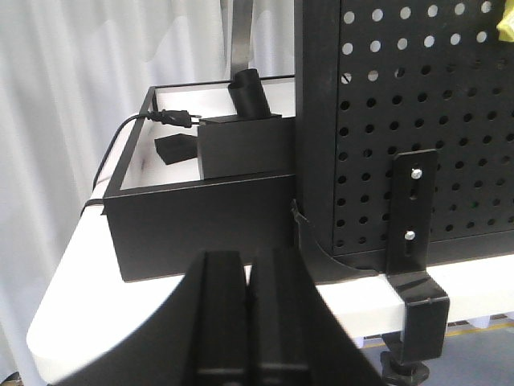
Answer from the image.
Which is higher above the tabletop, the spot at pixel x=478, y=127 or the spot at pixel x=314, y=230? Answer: the spot at pixel x=478, y=127
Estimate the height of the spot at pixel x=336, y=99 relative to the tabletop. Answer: approx. 131 mm
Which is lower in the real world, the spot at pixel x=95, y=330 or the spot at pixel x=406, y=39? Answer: the spot at pixel x=95, y=330
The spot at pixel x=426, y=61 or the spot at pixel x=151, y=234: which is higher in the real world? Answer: the spot at pixel x=426, y=61
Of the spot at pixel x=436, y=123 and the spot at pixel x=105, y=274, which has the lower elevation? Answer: the spot at pixel x=105, y=274
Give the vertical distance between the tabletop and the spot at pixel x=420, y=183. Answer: approx. 71 mm
